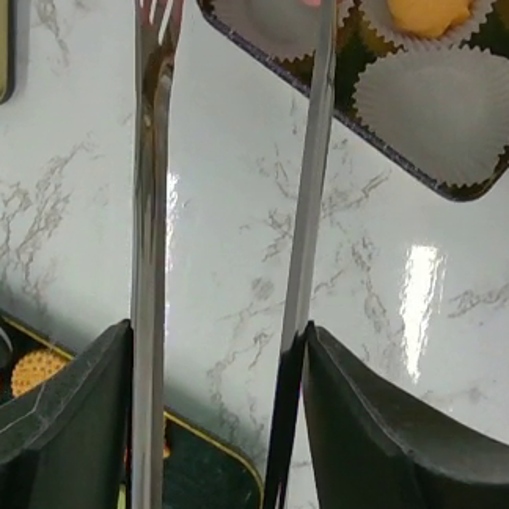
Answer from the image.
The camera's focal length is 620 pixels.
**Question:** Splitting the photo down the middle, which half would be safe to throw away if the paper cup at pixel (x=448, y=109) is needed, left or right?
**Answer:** left

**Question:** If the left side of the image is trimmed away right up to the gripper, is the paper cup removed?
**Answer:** no

